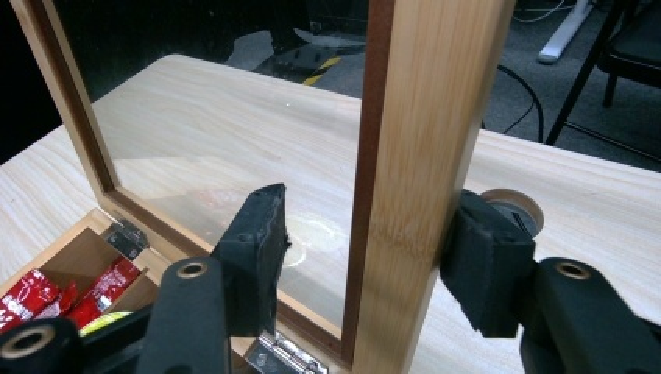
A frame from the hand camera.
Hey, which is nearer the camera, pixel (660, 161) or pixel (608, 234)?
Pixel (608, 234)
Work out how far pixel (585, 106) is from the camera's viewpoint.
116.9 cm
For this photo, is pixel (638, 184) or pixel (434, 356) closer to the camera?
Pixel (434, 356)
